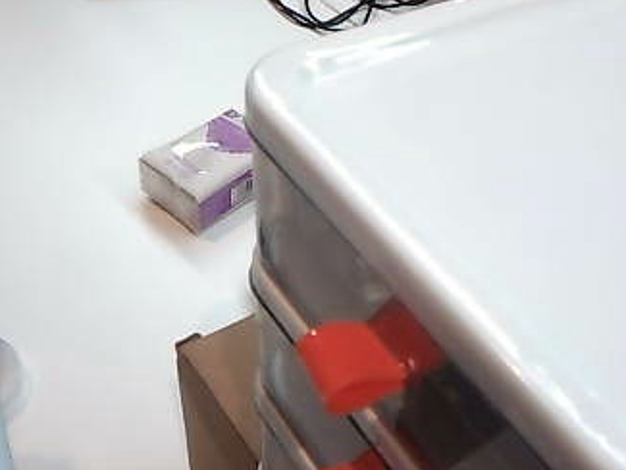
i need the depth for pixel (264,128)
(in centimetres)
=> about 17.5 cm
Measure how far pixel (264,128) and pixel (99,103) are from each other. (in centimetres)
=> about 44.3 cm
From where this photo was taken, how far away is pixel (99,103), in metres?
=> about 0.593 m
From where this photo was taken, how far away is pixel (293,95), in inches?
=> about 7.0 in
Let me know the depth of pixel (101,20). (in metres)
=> about 0.670 m
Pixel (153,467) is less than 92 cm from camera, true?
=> yes
